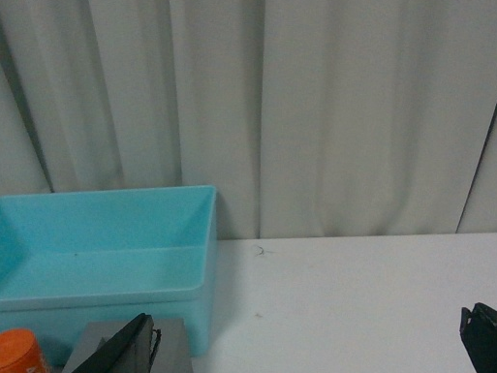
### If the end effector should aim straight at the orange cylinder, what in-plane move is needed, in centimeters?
left by 21.8 cm, down by 19.1 cm

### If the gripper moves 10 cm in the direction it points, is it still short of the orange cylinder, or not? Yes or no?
yes

